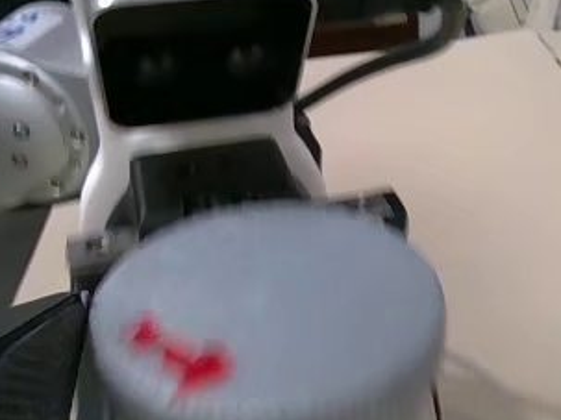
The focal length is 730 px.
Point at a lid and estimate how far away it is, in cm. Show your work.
Location: (269, 322)
Endpoints: (91, 321), (443, 321)
Size in pixels = 443 - 91 = 352 px
Actual size ≈ 4.7 cm
Depth = focal length × actual size / size in pixels = 730 × 4.7 / 352 = 9.7 cm
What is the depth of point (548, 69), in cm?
59.8
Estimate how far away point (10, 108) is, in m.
0.238
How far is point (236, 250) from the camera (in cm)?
10.7
